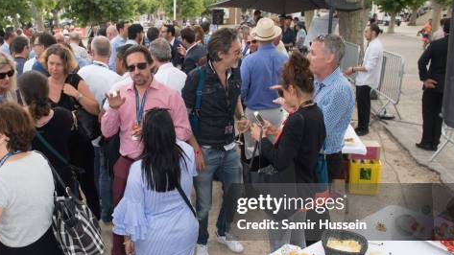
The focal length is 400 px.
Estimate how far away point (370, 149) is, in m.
5.184
